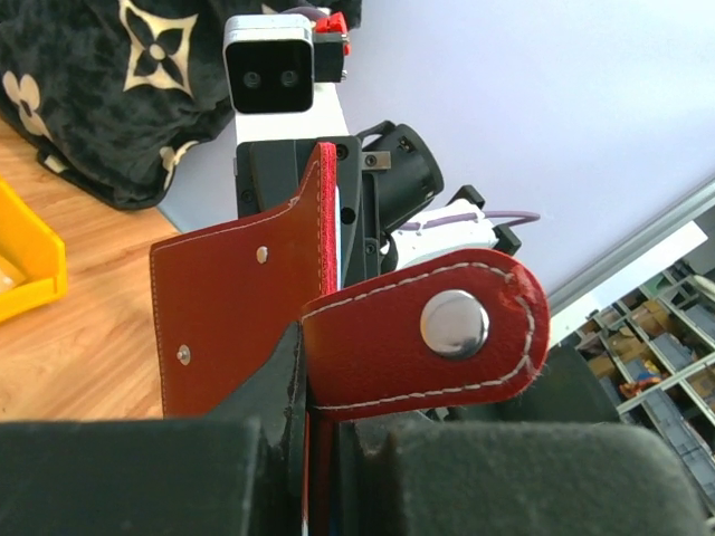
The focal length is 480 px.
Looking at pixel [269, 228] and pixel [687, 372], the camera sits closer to pixel [269, 228].
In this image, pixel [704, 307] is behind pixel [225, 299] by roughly 512.0 centimetres.
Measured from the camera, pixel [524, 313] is 6.9 centimetres away.
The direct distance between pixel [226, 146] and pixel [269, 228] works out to 77.2 centimetres.
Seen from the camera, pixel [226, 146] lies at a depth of 87.0 centimetres.
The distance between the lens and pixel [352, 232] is 20.9 centimetres.
